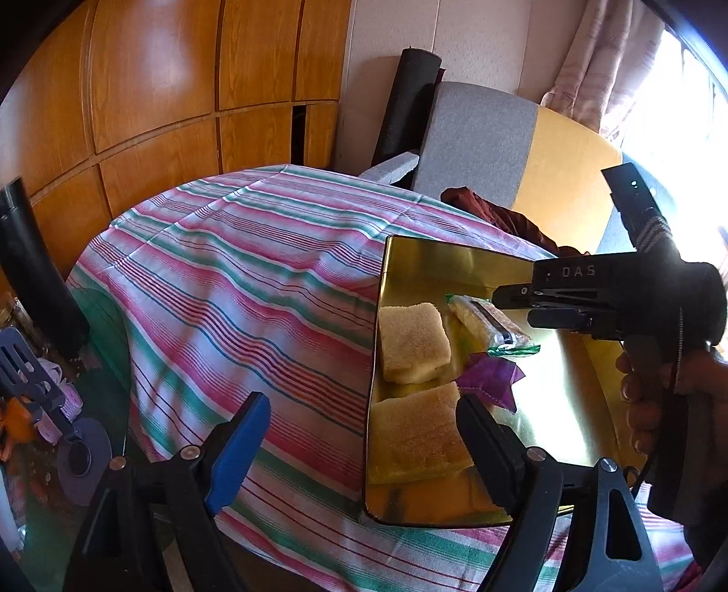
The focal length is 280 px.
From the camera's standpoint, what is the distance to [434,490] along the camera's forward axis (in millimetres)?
163

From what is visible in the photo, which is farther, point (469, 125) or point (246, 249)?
point (469, 125)

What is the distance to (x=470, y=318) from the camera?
0.245m

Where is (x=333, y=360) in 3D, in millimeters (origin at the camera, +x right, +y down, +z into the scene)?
(-25, 36, 235)

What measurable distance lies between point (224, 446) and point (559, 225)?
109.2 centimetres

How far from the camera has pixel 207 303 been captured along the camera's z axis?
250 millimetres

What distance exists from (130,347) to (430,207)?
50.6 centimetres

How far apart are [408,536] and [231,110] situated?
3.223 ft

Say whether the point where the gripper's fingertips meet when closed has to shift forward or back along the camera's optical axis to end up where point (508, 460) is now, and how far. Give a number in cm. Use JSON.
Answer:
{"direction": "back", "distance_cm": 6.3}

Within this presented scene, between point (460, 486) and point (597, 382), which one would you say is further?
point (597, 382)

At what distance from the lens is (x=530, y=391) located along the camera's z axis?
0.737ft

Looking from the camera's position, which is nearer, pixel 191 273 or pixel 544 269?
pixel 544 269

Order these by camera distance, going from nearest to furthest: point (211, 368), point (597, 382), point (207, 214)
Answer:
point (211, 368), point (597, 382), point (207, 214)

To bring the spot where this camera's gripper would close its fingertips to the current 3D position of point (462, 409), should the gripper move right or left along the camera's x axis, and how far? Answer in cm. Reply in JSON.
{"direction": "right", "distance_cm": 4.0}

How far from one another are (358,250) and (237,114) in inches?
27.77

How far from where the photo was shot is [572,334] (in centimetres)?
28.4

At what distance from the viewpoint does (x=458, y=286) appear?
32.1cm

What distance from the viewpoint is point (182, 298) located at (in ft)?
0.876

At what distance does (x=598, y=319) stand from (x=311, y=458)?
240mm

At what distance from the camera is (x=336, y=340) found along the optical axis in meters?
0.251

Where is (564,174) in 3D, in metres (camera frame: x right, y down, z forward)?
(0.700, -0.499, 0.681)

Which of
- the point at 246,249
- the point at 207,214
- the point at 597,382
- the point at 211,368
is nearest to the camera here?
the point at 211,368

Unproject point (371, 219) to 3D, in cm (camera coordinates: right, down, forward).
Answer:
(1.5, -15.5, 41.9)

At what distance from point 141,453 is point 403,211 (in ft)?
1.612

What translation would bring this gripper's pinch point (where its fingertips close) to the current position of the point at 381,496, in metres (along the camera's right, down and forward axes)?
(0.013, 0.084, 0.029)

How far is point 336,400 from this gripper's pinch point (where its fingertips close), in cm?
8.4

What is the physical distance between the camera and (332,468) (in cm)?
16.9
